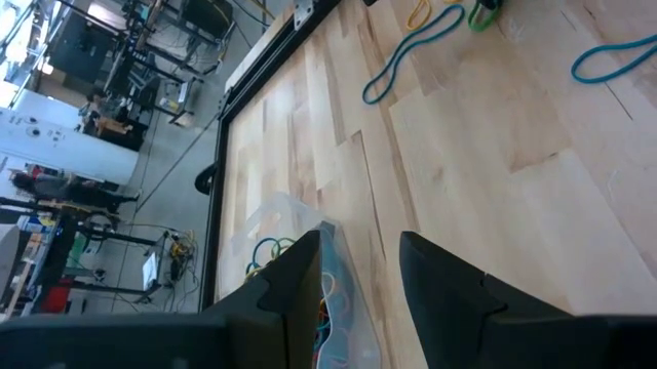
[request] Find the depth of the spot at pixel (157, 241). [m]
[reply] 3.506 metres
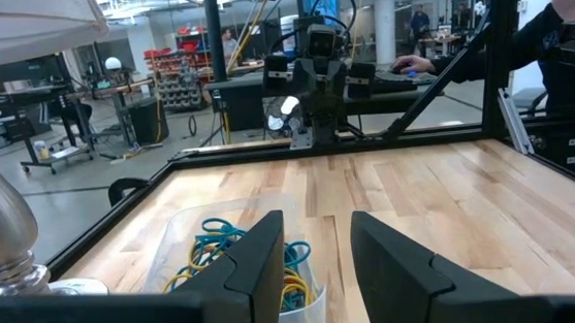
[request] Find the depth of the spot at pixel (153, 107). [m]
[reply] 3.549 metres
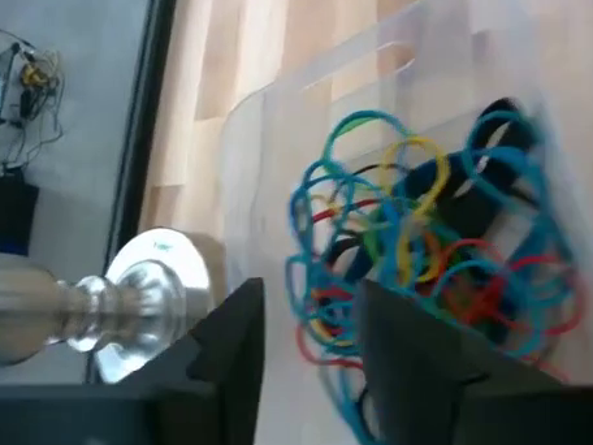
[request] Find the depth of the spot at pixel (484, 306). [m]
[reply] 0.178 metres
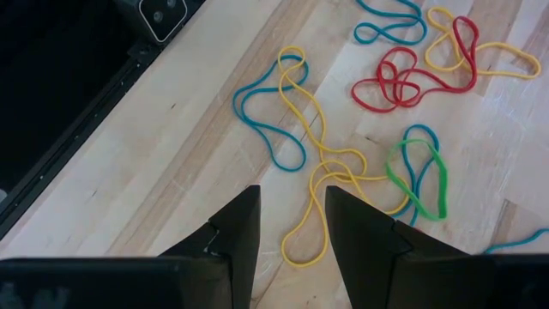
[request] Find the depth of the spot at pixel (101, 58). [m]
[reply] 0.250 metres
